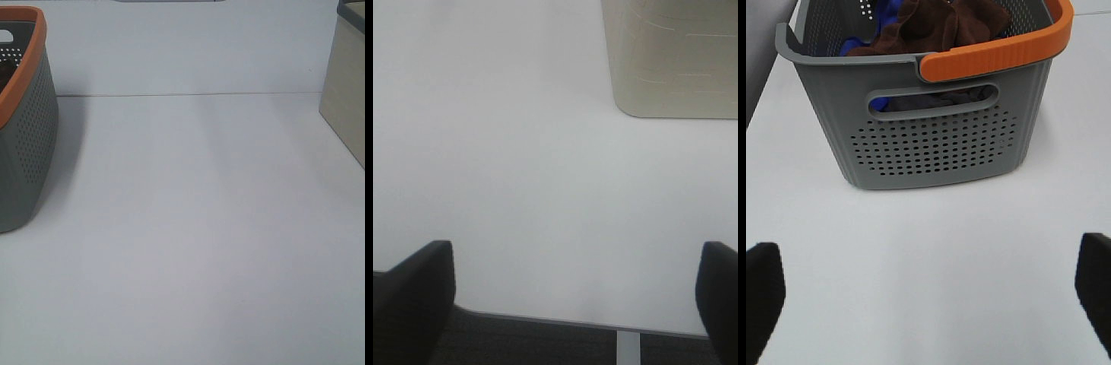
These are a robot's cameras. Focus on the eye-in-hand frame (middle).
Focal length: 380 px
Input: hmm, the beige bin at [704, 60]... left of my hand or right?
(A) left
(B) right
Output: (B)
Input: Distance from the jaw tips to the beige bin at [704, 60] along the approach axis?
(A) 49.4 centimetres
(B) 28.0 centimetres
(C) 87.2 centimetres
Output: (B)
